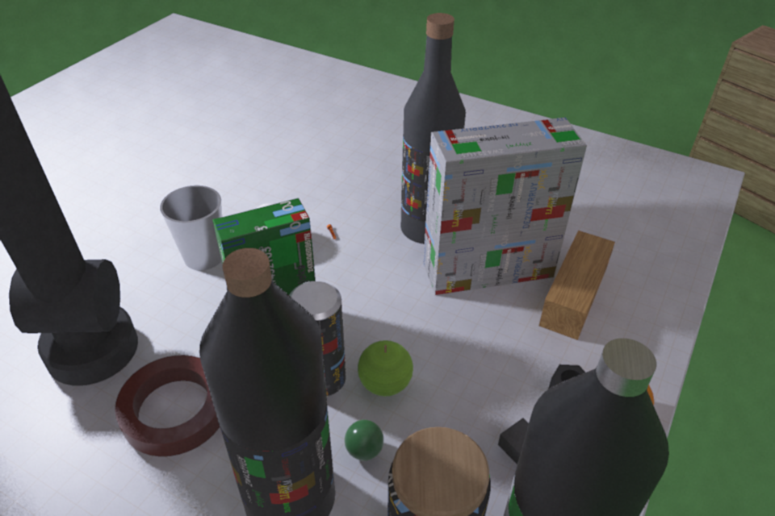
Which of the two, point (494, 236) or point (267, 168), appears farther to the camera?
point (267, 168)

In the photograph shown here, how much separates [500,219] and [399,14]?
100.77 inches

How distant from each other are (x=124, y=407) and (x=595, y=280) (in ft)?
1.794

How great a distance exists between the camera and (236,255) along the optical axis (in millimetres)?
440

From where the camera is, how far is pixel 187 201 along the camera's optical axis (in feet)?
2.835

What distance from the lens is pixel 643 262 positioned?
2.923 ft

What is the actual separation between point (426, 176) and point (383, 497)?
38.9cm

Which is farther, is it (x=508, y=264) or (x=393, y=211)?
(x=393, y=211)

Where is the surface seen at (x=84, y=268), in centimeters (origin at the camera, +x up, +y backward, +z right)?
(-1.1, -68.3, -31.0)

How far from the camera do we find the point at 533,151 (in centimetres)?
71.9

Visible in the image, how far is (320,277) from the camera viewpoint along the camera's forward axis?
0.865 m

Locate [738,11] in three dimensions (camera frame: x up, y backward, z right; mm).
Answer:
(1164, -3151, 1655)

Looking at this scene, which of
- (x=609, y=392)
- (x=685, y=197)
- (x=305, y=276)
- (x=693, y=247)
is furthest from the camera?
(x=685, y=197)

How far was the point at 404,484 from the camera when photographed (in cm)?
50.9

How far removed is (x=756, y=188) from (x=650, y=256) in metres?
1.291

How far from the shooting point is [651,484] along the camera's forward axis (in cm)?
40.7

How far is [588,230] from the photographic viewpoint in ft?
3.078
